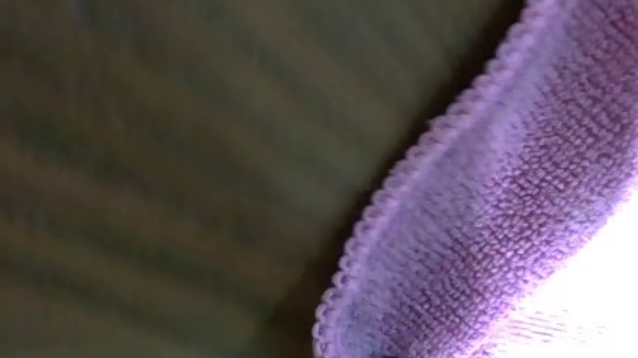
Of the two, point (631, 340) and point (405, 117), the one nearest the camera is point (405, 117).
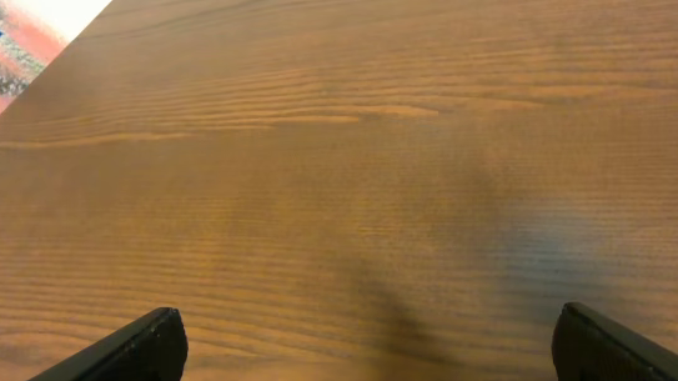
Of the two, point (149, 49) and point (110, 212), the one nearest the camera is point (110, 212).
